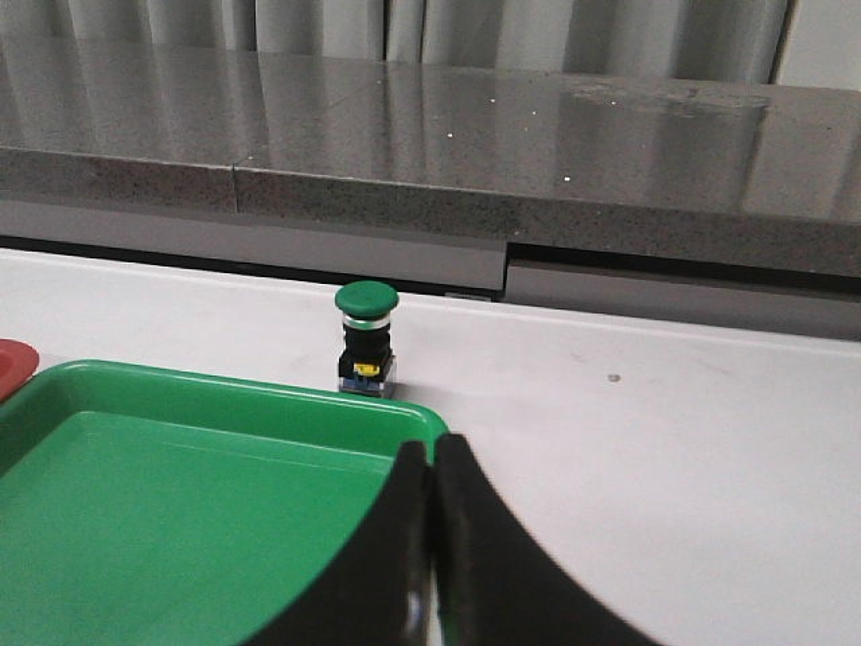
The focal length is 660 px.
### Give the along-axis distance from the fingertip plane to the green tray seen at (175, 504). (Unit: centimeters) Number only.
18.8

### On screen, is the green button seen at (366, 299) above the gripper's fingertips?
yes

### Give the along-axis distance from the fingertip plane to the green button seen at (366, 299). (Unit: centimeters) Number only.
26.9

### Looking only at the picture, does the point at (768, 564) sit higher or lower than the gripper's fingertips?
lower

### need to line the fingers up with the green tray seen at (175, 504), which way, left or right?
left

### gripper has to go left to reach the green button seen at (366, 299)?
yes

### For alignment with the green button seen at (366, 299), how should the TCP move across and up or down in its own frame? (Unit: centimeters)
left 4.0; down 6.2

